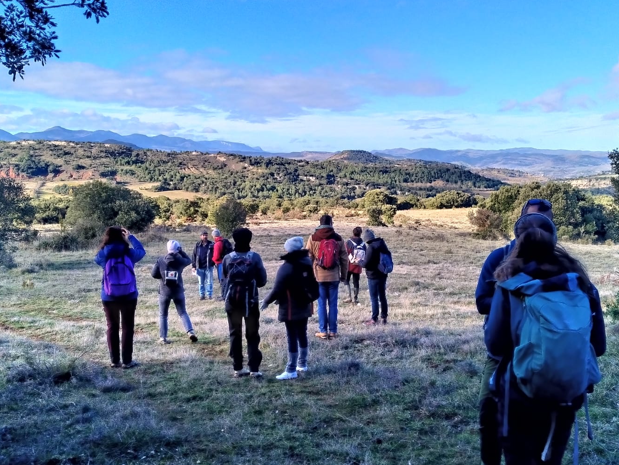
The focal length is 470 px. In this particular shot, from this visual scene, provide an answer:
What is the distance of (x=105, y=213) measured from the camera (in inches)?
1205

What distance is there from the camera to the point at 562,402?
2.47 m

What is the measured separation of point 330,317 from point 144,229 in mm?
26615

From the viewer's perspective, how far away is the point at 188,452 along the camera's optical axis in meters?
4.34

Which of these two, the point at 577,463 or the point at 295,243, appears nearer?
the point at 577,463

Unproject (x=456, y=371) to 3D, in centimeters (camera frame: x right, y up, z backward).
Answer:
(211, -200, -673)

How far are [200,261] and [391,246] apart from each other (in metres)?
19.5

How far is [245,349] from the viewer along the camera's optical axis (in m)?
8.32

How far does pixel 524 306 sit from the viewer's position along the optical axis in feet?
8.41

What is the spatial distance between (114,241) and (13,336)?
12.7 feet

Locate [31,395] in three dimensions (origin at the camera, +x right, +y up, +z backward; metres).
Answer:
(-3.35, -1.96, -5.73)

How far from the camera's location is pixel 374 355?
7715 millimetres

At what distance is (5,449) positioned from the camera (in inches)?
167

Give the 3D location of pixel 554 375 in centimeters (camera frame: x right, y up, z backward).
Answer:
(125, -73, -239)

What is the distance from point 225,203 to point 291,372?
27.6 metres

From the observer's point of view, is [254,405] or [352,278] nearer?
[254,405]

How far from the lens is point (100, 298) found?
46.0 ft

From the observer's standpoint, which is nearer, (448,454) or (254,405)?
(448,454)

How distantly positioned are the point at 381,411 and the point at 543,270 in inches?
130

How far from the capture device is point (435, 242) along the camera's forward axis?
33.8m

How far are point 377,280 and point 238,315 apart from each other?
379 cm

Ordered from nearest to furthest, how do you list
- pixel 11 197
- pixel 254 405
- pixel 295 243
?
1. pixel 254 405
2. pixel 295 243
3. pixel 11 197

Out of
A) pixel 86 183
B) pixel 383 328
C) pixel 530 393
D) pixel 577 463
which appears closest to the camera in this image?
pixel 530 393
